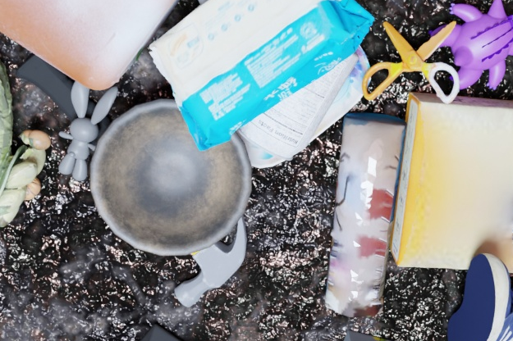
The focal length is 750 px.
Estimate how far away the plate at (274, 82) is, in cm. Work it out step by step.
Edge pixels: (189, 132), (364, 9)
Physical size parallel to the image plane ≈ 23.3 cm
Size in pixels = √((364 − 189)² + (132 − 9)²) = 214 px
Depth = focal length × physical size / size in pixels = 750 × 23.3 / 214 = 81.7 cm
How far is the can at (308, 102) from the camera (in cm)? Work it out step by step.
Edge pixels: (240, 136), (360, 57)
Physical size parallel to the image plane ≈ 14.9 cm
Size in pixels = √((360 − 240)² + (136 − 57)²) = 144 px
Depth = focal length × physical size / size in pixels = 750 × 14.9 / 144 = 77.6 cm
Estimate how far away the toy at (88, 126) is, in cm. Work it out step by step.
Edge pixels: (111, 87), (77, 180)
Physical size parallel to the image plane ≈ 10.5 cm
Size in pixels = √((111 − 77)² + (180 − 87)²) = 99 px
Depth = focal length × physical size / size in pixels = 750 × 10.5 / 99 = 79.5 cm
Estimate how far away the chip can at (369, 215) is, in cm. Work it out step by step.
Edge pixels: (376, 113), (348, 316)
Physical size parallel to the image plane ≈ 23.6 cm
Size in pixels = √((376 − 348)² + (316 − 113)²) = 205 px
Depth = focal length × physical size / size in pixels = 750 × 23.6 / 205 = 86.3 cm
